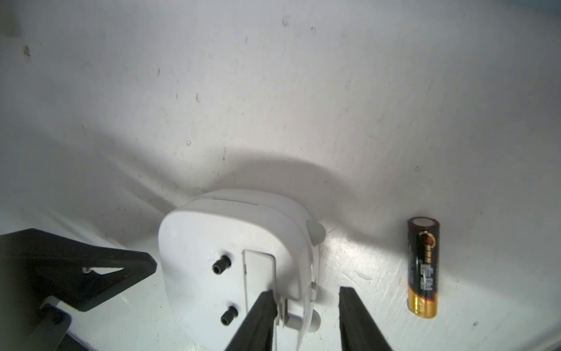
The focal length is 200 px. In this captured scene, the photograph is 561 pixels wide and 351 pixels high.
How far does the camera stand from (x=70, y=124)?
0.556 feet

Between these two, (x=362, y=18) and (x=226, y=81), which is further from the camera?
(x=226, y=81)

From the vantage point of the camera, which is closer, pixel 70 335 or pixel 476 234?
pixel 476 234

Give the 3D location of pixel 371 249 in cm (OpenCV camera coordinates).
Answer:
(4.6, 3.7, 11.8)

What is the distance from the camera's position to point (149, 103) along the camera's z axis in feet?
0.460

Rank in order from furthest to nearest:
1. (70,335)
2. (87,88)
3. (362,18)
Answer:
(70,335) → (87,88) → (362,18)

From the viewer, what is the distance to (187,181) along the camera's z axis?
0.146 m

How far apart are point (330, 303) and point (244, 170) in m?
0.102

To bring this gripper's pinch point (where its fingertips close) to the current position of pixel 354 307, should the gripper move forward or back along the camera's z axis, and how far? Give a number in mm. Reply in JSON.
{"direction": "back", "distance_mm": 19}

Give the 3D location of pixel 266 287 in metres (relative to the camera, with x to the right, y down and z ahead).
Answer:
(-0.014, 0.048, 0.098)

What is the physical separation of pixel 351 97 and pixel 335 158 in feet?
0.102

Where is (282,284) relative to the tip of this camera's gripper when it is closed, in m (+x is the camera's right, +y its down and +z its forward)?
(-0.006, -0.005, 0.000)

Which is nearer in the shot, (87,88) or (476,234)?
(476,234)

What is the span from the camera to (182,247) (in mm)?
112

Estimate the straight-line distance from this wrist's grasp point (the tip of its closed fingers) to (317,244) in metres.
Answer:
0.033

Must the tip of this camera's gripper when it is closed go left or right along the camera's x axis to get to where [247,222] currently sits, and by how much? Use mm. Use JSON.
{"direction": "left", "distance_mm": 23}

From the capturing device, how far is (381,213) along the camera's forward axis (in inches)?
4.37

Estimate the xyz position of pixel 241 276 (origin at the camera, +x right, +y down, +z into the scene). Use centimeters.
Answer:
(-2.7, 4.5, 10.1)

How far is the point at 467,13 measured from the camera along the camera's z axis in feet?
0.268

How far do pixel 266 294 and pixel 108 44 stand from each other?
0.626ft

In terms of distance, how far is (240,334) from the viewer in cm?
6.3

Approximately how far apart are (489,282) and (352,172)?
0.088 meters

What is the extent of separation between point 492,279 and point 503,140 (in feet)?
0.219

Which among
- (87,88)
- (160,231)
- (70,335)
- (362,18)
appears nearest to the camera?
(362,18)

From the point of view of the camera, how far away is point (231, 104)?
12.2 centimetres

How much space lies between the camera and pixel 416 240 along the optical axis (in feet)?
0.329

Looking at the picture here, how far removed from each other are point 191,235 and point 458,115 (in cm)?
14.4
